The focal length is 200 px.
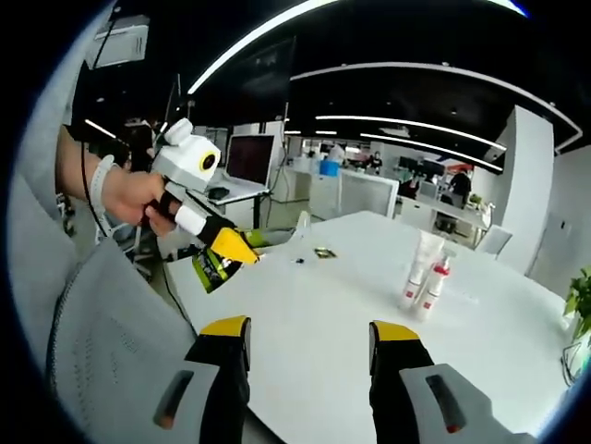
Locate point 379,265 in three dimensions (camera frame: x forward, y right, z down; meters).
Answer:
(0.589, 0.227, 0.108)

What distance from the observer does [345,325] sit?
0.351m

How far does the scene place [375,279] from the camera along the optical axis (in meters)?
0.514

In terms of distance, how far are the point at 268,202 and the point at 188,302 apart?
11.489 ft

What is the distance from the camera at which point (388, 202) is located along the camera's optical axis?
125.1cm

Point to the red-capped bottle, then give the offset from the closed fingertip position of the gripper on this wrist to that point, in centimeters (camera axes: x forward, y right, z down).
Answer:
(434, 282), offset (20.9, 25.3, 5.0)

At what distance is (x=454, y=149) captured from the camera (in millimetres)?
4085

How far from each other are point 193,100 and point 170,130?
1.492 metres

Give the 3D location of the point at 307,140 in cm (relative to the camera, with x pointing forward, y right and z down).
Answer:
(520.0, -2.6, -265.2)

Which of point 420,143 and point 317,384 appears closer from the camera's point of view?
point 317,384

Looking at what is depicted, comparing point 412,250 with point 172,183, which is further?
point 412,250

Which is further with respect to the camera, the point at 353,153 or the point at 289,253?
the point at 353,153

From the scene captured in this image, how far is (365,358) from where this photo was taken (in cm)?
27.6

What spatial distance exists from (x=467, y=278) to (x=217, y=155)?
0.835 metres

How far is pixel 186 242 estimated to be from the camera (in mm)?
1666

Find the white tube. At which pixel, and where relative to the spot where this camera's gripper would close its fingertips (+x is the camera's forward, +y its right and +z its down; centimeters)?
(417, 266), offset (24.4, 22.7, 2.0)

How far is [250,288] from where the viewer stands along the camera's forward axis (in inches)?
16.70

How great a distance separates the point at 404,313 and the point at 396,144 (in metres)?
5.602

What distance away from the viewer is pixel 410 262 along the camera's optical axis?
0.630 m
